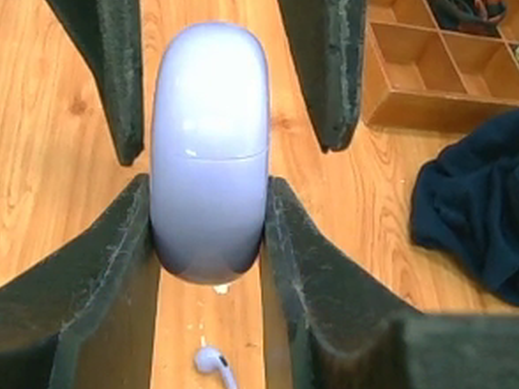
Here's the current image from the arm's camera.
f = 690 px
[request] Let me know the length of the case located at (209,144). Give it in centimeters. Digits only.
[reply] 4.6
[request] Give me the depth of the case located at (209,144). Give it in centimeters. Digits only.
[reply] 11.0
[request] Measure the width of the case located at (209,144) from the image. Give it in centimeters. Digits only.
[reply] 1.9
